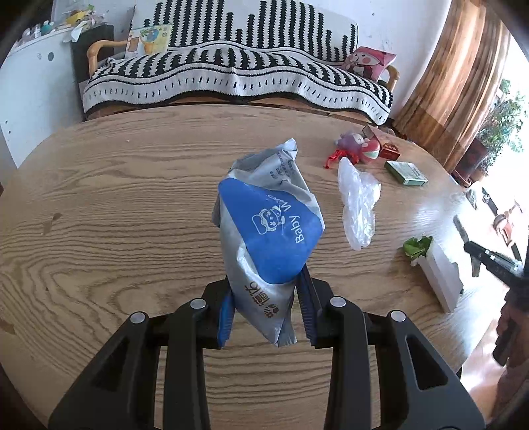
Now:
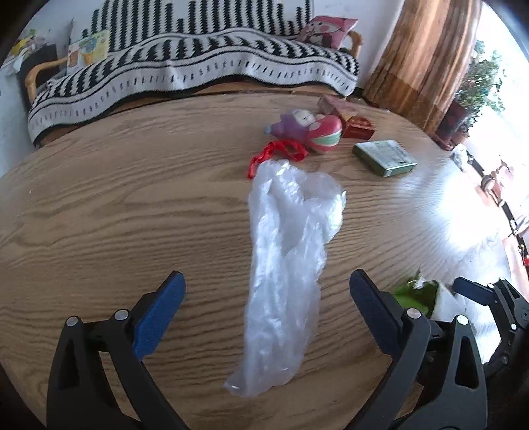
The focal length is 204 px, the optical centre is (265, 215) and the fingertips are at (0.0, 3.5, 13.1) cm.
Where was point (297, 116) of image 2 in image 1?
[355, 137]
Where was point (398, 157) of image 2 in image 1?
[414, 174]
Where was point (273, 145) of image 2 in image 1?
[340, 152]
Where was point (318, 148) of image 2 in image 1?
[365, 159]
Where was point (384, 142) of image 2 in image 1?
[406, 163]
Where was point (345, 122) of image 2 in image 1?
[381, 146]
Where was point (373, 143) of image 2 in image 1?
[398, 162]
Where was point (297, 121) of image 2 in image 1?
[355, 140]
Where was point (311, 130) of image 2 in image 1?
[363, 147]
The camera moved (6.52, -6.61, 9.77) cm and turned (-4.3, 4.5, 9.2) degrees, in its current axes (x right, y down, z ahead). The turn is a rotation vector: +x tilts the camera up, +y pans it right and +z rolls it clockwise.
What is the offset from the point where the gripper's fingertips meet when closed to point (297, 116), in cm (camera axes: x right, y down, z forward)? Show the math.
Match in image 1: (355, 137)
Lens distortion: too large to triangulate
Depth ≈ 18.7 cm
Right of the camera ≈ 3.3 cm
Down from the camera ≈ -9.9 cm
From the fingertips = (right, down, depth) − fingertips = (3.3, -9.9, 18.7) − (0.0, 3.5, 13.1) = (3.3, -13.4, 5.6) cm
Between the fingers? no
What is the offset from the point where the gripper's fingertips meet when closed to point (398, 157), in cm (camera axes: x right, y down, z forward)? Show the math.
Match in image 1: (414, 174)
Lens distortion: too large to triangulate
Depth ≈ 22.6 cm
Right of the camera ≈ 18.2 cm
Down from the camera ≈ -7.9 cm
From the fingertips = (right, down, depth) − fingertips = (18.2, -7.9, 22.6) − (0.0, 3.5, 13.1) = (18.2, -11.4, 9.5) cm
Between the fingers? no
